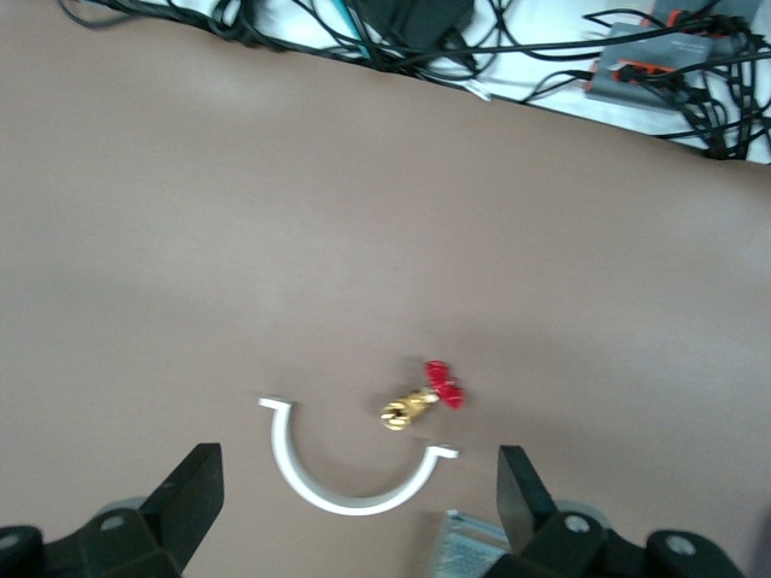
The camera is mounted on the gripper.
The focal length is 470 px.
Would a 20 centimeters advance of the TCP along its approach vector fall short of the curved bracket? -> yes
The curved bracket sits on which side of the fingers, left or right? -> left
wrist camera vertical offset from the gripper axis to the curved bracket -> down: 17.3 centimeters
